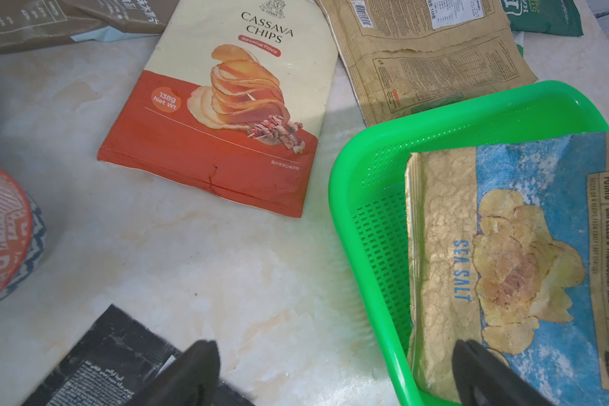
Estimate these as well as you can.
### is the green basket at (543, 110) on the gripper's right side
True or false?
True

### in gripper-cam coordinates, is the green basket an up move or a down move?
Up

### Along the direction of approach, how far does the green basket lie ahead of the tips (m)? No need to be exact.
About 0.28 m

